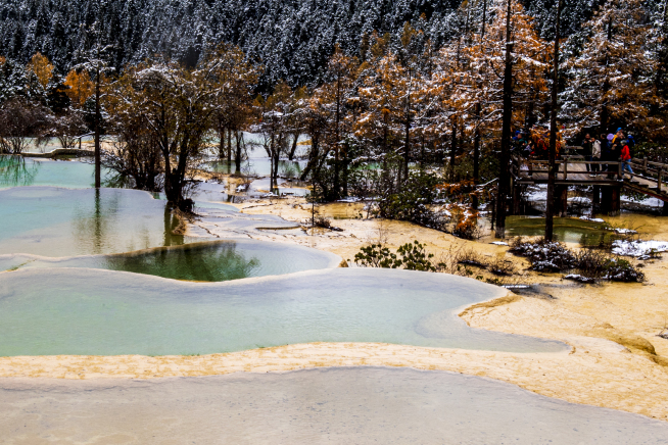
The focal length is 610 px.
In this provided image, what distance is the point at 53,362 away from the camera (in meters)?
9.11

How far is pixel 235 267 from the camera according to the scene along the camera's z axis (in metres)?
17.1

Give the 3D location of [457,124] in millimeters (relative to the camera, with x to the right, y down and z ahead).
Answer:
(5715, -4814, 30608)

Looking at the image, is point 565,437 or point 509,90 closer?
point 565,437

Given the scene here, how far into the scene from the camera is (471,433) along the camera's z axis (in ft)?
25.8

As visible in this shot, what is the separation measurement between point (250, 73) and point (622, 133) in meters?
28.0

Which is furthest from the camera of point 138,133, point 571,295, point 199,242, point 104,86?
point 104,86

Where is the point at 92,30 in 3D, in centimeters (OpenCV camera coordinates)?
(-1432, -1146, 3391)

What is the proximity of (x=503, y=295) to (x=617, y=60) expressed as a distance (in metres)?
21.5

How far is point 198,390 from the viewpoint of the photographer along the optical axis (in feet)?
28.0

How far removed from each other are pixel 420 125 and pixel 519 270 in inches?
727

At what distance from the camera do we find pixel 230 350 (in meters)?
10.7

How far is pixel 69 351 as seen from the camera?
32.6 ft

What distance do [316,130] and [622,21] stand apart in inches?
658

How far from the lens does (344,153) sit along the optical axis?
1318 inches

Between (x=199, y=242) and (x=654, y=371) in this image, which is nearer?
(x=654, y=371)

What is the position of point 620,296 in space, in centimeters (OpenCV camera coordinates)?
(667, 169, 1632)

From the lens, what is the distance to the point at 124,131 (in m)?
32.3

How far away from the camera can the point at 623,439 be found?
26.5ft

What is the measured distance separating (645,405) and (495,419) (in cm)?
226

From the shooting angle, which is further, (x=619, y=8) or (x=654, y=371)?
(x=619, y=8)

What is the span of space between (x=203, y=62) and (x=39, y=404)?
29.5m

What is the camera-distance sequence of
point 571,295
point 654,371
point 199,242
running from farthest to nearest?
point 199,242, point 571,295, point 654,371
